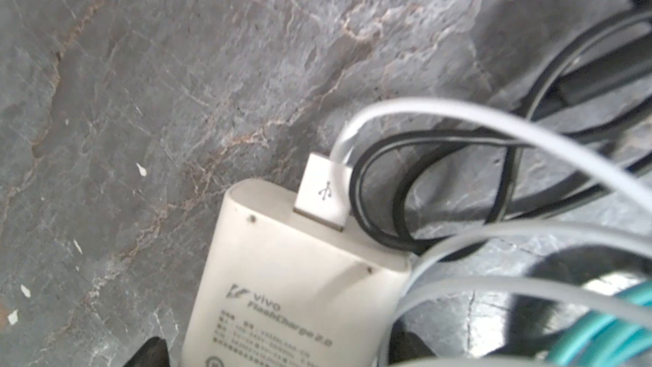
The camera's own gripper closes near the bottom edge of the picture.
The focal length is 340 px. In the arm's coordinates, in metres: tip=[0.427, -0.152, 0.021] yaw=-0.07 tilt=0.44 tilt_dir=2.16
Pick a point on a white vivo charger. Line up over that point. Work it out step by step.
White vivo charger: at (284, 324)
Spot straight below the gripper: (279, 361)
Offset right in the picture ≈ 0.006 m
Offset up in the picture ≈ 0.020 m
Picture right, in the arm's axes = (cos(yaw), sin(yaw)) = (cos(-0.07), sin(-0.07)) = (0.998, -0.070)
Picture up, in the arm's axes = (-sin(yaw), cos(yaw)) = (0.070, 0.998)
Move = offset right × picture right + offset up × picture up = 0.006 × (0.998, -0.070) + 0.020 × (0.070, 0.998) = (0.007, 0.020) m
Target = tip + move = (0.427, -0.152) + (0.007, 0.020) = (0.434, -0.132) m
Distance to move = √(0.007² + 0.020²) = 0.021 m
Already lined up (within 0.02 m)? 0.021 ≥ 0.02, so no
